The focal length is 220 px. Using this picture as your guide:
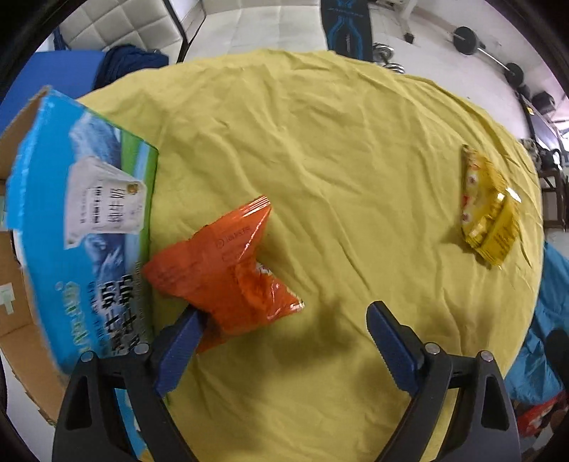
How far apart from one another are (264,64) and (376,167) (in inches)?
4.84

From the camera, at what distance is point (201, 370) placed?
15.5cm

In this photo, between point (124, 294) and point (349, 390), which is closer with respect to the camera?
point (124, 294)

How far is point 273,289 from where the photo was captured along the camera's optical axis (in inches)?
4.90

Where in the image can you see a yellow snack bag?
(487, 209)

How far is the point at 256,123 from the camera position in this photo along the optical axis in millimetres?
137

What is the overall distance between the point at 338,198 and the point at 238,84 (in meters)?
0.117

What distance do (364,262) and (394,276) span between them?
28mm

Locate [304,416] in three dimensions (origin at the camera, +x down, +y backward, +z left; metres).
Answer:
(0.169, -0.162, -0.019)

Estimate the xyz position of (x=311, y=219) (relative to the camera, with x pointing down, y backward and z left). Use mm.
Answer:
(-16, -148, -18)

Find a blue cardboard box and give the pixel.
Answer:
(85, 227)

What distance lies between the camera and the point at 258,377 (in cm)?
15.8

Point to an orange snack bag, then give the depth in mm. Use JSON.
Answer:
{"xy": [227, 270], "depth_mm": 105}

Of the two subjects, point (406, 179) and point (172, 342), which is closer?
point (172, 342)

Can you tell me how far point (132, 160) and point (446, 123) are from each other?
251mm

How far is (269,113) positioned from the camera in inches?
5.38

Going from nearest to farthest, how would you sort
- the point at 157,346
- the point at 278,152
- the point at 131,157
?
the point at 157,346, the point at 131,157, the point at 278,152

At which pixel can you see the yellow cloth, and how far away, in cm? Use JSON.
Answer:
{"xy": [320, 160], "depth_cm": 14.3}

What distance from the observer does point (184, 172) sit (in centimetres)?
14.2

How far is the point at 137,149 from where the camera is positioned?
106 millimetres

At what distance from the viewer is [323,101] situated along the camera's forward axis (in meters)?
0.138
